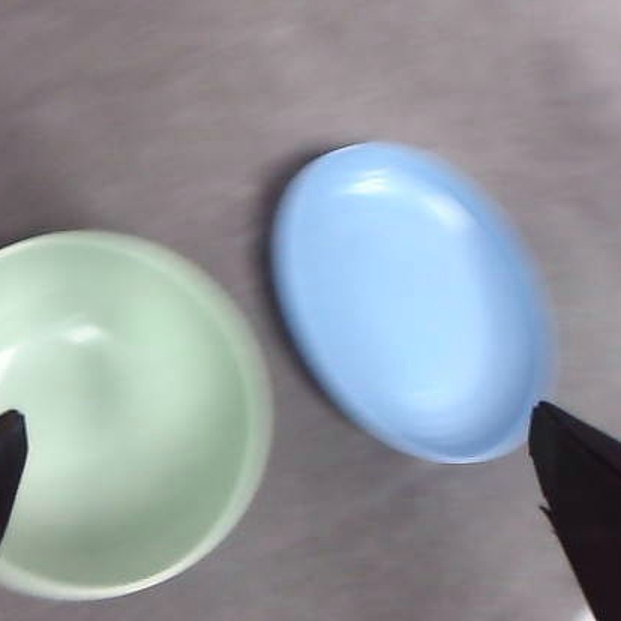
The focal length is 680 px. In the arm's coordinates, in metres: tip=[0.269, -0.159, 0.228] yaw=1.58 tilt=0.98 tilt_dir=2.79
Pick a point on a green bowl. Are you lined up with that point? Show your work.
Green bowl: pixel (83, 413)
Spot straight below the gripper: (52, 560)
Gap right in the image ~ 0.003 m
Gap up in the image ~ 0.061 m
Image right, in the arm's axes = (cos(yaw), sin(yaw)) = (cos(1.58), sin(1.58)) = (-0.009, 1.000)
Image up, in the arm's axes = (-sin(yaw), cos(yaw)) = (-1.000, -0.009)
Move = gap right * image right + gap up * image up = 0.003 * (-0.009, 1.000) + 0.061 * (-1.000, -0.009) = (-0.061, 0.002) m
New position = tip + move = (0.269, -0.159) + (-0.061, 0.002) = (0.208, -0.157) m
Distance to move = sqrt((-0.061)**2 + 0.002**2) = 0.061 m
Lined up (within 0.02 m)? 0.061 >= 0.02, so no
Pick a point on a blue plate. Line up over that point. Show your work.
Blue plate: pixel (408, 297)
Spot straight below the gripper: (52, 560)
Gap right in the image ~ 0.190 m
Gap up in the image ~ 0.159 m
Image right, in the arm's axes = (cos(yaw), sin(yaw)) = (cos(1.58), sin(1.58)) = (-0.009, 1.000)
Image up, in the arm's axes = (-sin(yaw), cos(yaw)) = (-1.000, -0.009)
Move = gap right * image right + gap up * image up = 0.190 * (-0.009, 1.000) + 0.159 * (-1.000, -0.009) = (-0.161, 0.189) m
New position = tip + move = (0.269, -0.159) + (-0.161, 0.189) = (0.108, 0.030) m
Distance to move = sqrt((-0.161)**2 + 0.189**2) = 0.248 m
Lined up before the move (within 0.02 m)? 0.248 >= 0.02, so no
